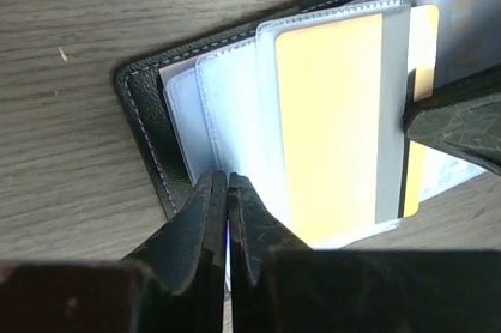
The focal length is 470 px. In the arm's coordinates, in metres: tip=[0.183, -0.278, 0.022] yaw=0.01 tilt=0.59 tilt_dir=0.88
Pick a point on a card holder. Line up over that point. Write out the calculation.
Card holder: at (137, 82)
Where the gripper would land: (213, 169)
Offset right in the picture ≈ -0.024 m
Offset up in the picture ≈ 0.035 m
Picture right, in the arm's axes = (cos(yaw), sin(yaw)) = (cos(0.01), sin(0.01)) = (1.000, 0.010)
Picture up, in the arm's axes = (-sin(yaw), cos(yaw)) = (-0.010, 1.000)
Move = offset right × picture right + offset up × picture up = -0.024 × (1.000, 0.010) + 0.035 × (-0.010, 1.000) = (-0.024, 0.035) m
New position = tip + move = (0.183, -0.278) + (-0.024, 0.035) = (0.159, -0.243) m
Length of the move = √((-0.024)² + 0.035²) = 0.042 m
Lined up before moving (within 0.02 m)? 0.042 ≥ 0.02, so no
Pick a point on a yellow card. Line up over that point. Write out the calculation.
Yellow card: at (329, 64)
Where the gripper would land: (213, 169)
Offset right in the picture ≈ 0.035 m
Offset up in the picture ≈ 0.036 m
Picture right, in the arm's axes = (cos(yaw), sin(yaw)) = (cos(0.01), sin(0.01)) = (1.000, 0.010)
Picture up, in the arm's axes = (-sin(yaw), cos(yaw)) = (-0.010, 1.000)
Move = offset right × picture right + offset up × picture up = 0.035 × (1.000, 0.010) + 0.036 × (-0.010, 1.000) = (0.035, 0.036) m
New position = tip + move = (0.183, -0.278) + (0.035, 0.036) = (0.218, -0.242) m
Length of the move = √(0.035² + 0.036²) = 0.050 m
Lined up before moving (within 0.02 m)? 0.050 ≥ 0.02, so no
